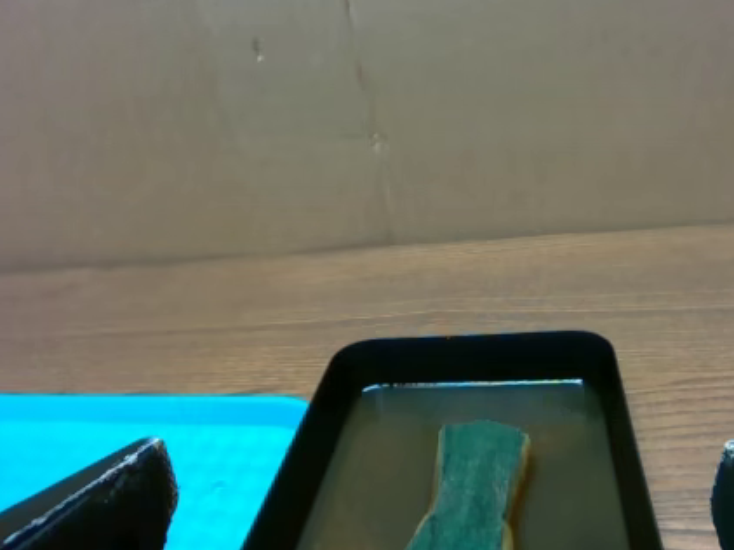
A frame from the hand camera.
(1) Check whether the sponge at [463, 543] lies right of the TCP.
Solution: yes
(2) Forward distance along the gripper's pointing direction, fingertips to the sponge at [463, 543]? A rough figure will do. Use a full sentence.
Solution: Moving straight along its axis, the tool tip reaches the level of the sponge at [463, 543] after 0.11 m.
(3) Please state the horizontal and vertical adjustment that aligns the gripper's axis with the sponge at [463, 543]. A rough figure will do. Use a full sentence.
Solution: Aligning the claw with the sponge at [463, 543] in the gripper's own frame takes 0.01 m to the right and 0.15 m down.
